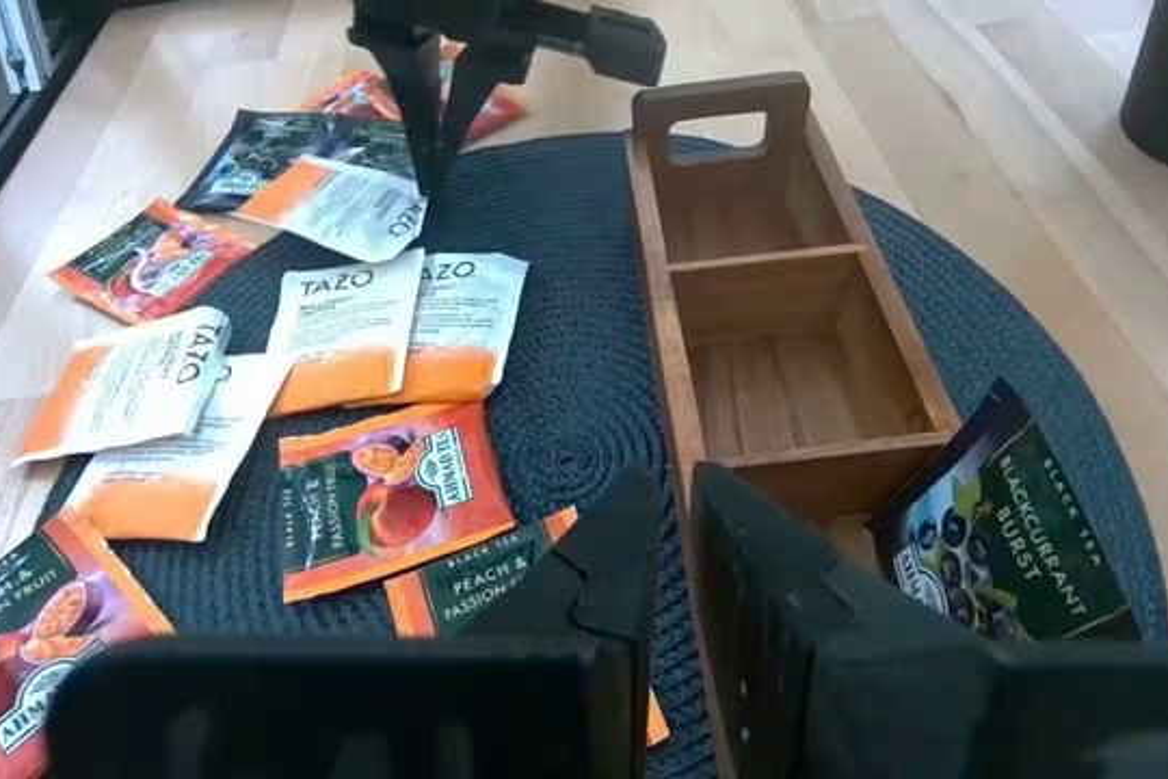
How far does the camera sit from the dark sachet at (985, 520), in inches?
6.4
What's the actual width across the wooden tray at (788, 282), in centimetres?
7.9
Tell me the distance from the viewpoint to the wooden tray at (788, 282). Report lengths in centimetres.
24.5
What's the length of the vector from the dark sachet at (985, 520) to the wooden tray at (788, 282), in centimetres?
11.0
